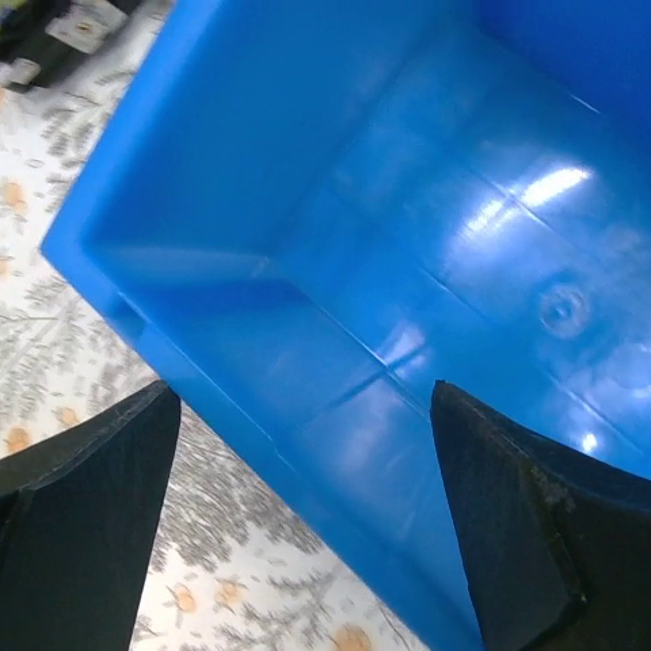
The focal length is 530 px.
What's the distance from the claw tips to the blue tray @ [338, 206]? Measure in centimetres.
10.9
